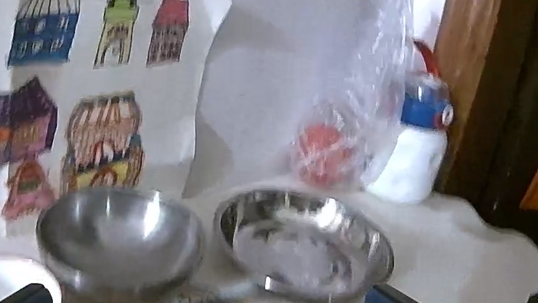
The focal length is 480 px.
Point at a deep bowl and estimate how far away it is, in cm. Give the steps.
Pixel: (120, 238)
Edge pixels: (38, 224), (200, 263)
Apparent span = sqrt((200 - 38)**2 + (263 - 224)**2) = 167 px
True span ~ 12.3 cm
Depth = focal length * true span / apparent span = 480 * 12.3 / 167 = 35.4 cm
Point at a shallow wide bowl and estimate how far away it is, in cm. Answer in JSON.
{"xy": [304, 244], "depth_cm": 44.6}
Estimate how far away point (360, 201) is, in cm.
56.4
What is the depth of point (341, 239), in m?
0.45
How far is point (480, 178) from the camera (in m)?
0.74
